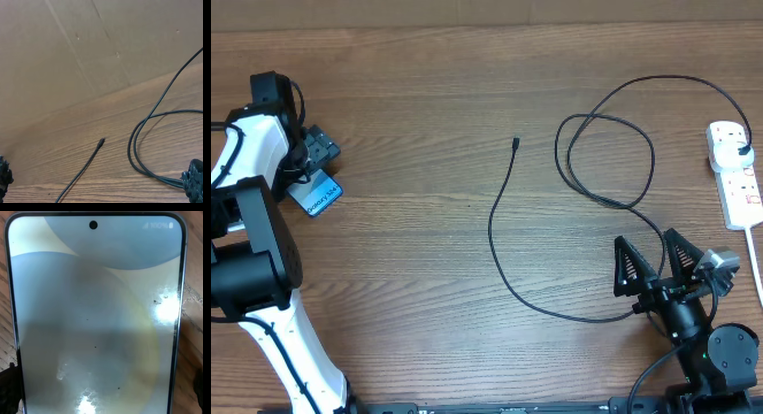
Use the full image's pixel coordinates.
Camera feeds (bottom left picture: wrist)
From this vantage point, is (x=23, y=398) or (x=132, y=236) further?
(x=23, y=398)

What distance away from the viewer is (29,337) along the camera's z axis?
0.09 meters

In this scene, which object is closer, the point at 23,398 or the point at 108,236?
the point at 108,236

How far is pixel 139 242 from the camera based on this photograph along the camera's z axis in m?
0.08

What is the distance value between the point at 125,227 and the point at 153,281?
2.5cm

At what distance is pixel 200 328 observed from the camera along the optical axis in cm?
9.1

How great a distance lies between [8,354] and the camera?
0.10 metres

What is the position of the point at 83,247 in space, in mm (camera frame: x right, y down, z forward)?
(-8, -27, 78)

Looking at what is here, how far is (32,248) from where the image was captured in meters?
0.08

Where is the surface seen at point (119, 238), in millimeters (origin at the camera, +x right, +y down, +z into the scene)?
(8, -31, 76)

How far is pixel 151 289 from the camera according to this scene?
0.263 ft

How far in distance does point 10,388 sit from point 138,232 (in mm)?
90

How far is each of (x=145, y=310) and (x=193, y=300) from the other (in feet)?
0.09

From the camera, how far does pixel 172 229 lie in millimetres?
74

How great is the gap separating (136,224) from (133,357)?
0.195 ft

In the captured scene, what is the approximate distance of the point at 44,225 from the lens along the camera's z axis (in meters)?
0.08
